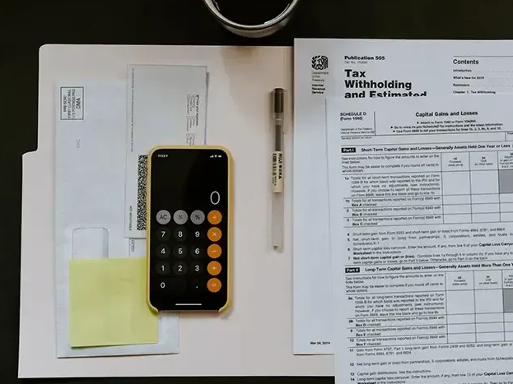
From the image, the width of the yellow phone case is estimated at 7.5 cm.
Judging from the image, the white pen is about 14.3 cm long.
The real-world length of the yellow phone case comes to approximately 14.5 cm.
